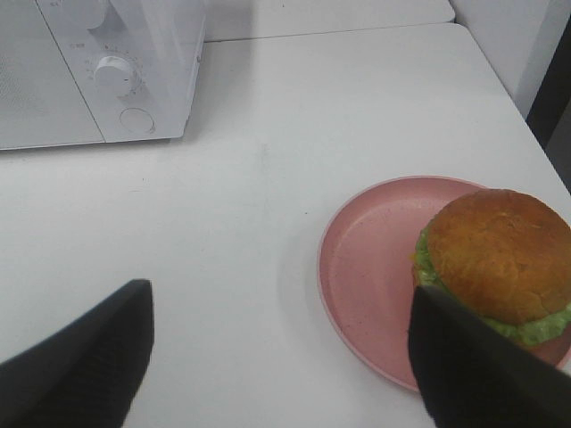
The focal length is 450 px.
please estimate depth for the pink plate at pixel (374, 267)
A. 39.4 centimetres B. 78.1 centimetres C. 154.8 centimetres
A
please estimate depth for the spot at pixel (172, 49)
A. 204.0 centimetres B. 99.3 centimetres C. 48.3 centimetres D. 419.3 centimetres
C
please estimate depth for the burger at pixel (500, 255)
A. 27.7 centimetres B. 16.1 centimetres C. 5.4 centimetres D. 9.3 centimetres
A
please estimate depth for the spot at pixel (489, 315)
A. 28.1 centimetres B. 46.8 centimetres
A
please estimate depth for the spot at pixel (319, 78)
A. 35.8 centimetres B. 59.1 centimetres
B
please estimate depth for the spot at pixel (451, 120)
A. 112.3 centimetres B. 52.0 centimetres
B
